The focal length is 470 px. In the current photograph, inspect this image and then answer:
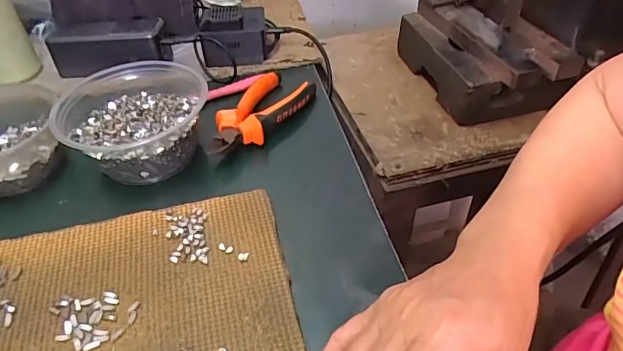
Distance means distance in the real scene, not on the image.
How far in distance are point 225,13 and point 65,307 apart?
1.189 feet

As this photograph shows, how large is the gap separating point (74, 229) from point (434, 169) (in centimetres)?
33.1

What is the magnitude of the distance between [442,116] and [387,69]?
11.9 centimetres

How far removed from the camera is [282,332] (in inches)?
12.09

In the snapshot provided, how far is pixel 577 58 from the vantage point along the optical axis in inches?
18.12

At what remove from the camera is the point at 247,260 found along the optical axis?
0.349 metres

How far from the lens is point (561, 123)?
0.349 metres

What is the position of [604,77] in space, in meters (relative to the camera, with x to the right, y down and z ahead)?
(0.220, -0.073, 0.348)

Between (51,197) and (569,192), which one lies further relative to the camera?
(51,197)

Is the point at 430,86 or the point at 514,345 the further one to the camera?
the point at 430,86

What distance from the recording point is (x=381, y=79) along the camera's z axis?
58.3cm

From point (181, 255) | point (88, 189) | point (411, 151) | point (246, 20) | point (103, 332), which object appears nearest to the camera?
point (103, 332)

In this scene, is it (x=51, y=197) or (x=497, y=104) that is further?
(x=497, y=104)

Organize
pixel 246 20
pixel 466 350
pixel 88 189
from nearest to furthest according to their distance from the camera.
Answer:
pixel 466 350 < pixel 88 189 < pixel 246 20

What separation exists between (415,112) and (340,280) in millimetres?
253

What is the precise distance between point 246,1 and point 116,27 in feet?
0.694

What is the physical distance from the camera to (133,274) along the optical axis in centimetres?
34.5

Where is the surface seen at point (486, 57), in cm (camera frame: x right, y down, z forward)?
(18.2, -12.3, 48.6)

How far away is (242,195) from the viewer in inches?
15.75

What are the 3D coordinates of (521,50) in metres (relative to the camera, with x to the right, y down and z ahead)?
(0.217, -0.130, 0.482)

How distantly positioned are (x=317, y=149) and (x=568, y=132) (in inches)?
8.60

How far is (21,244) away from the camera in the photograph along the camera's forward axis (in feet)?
1.209

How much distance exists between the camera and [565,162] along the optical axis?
0.326m
